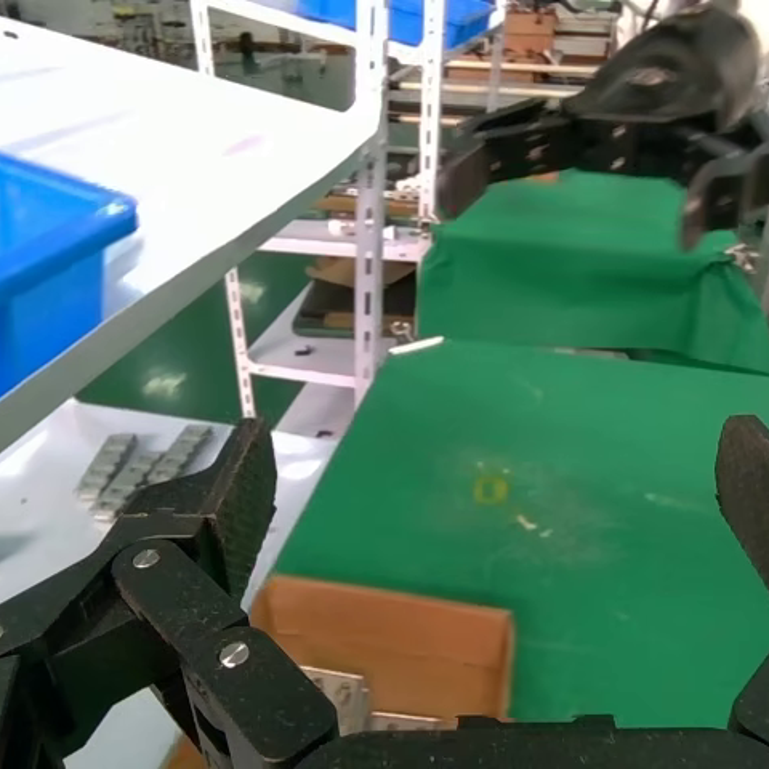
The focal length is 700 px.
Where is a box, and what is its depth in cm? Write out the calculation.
Pixel: (426, 648)
Opposite edges: (372, 708), (390, 591)
Size in the image = √((390 − 372)² + (708 − 591)²) = 118 px
Real size ≈ 7.9 cm
Depth = focal length × real size ÷ size in the image = 700 × 7.9 ÷ 118 = 46.9 cm
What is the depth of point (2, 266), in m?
0.257
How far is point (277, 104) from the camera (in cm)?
70.4
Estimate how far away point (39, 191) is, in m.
0.320
